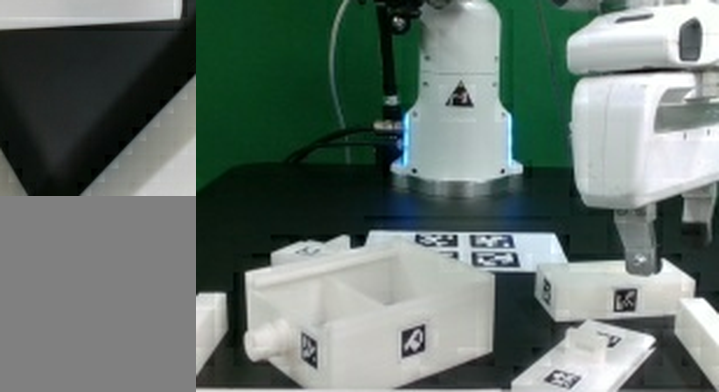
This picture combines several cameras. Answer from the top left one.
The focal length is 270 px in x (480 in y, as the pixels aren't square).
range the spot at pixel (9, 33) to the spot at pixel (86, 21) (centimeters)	4.8
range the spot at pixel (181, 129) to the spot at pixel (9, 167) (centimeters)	10.8
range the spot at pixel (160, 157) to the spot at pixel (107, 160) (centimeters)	4.1
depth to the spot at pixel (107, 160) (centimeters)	17.4
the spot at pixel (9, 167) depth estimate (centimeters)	17.6
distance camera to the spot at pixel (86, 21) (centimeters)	14.1
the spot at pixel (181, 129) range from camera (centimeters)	14.3
